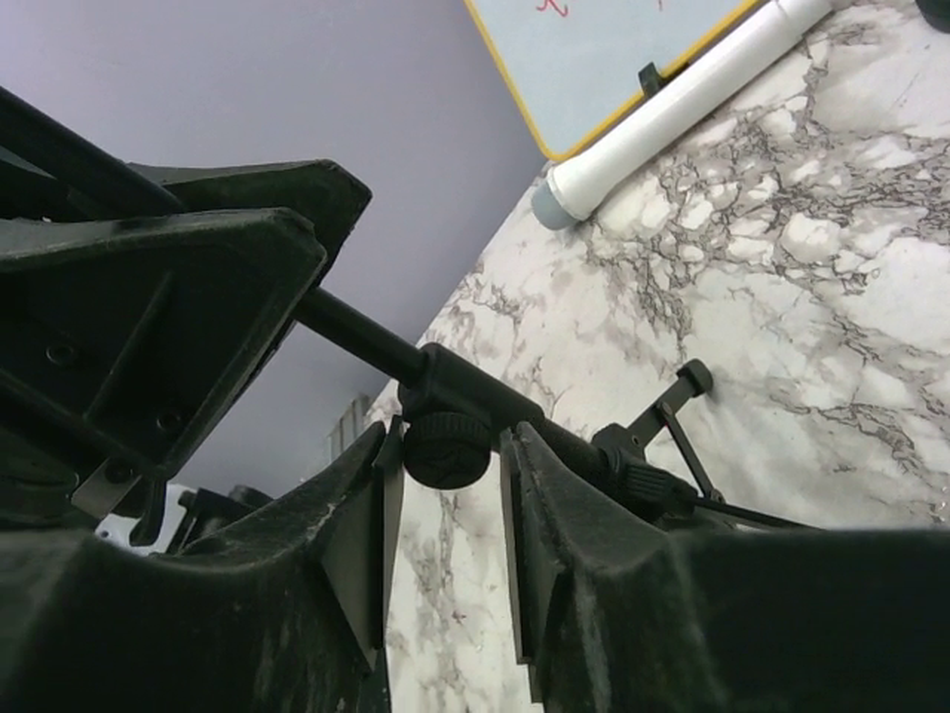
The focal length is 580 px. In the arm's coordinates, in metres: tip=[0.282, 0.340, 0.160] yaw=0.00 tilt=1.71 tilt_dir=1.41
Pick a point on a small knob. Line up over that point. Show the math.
Small knob: at (447, 444)
Going straight down, the gripper lands at: (456, 437)
Gap right in the image ≈ 0.004 m
Gap up in the image ≈ -0.010 m
Image right, in the arm's axes = (cos(yaw), sin(yaw)) = (cos(0.00), sin(0.00)) = (1.000, 0.000)
Image up, in the arm's axes = (-sin(yaw), cos(yaw)) = (0.000, 1.000)
Move = gap right * image right + gap up * image up = 0.004 * (1.000, 0.000) + (-0.010) * (0.000, 1.000) = (0.004, -0.010) m
Target = tip + move = (0.282, 0.340) + (0.004, -0.010) = (0.286, 0.330) m
Distance to move = sqrt(0.004^2 + (-0.010)^2) = 0.011 m
Lined up before moving (within 0.02 m)? 0.011 < 0.02, so yes
